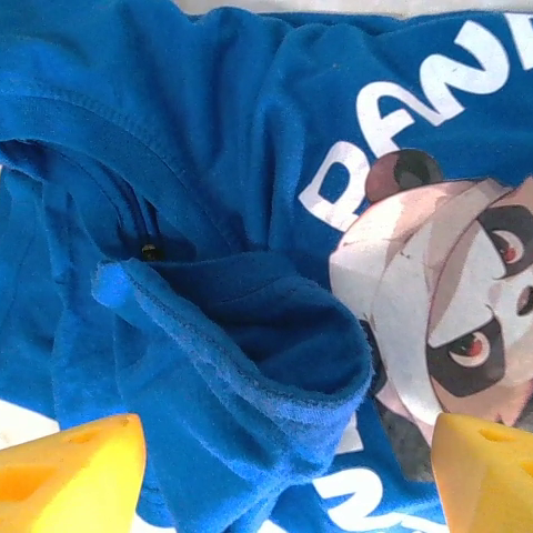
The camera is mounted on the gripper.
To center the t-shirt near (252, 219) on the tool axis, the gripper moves thirteen millimetres left and seventeen millimetres up.
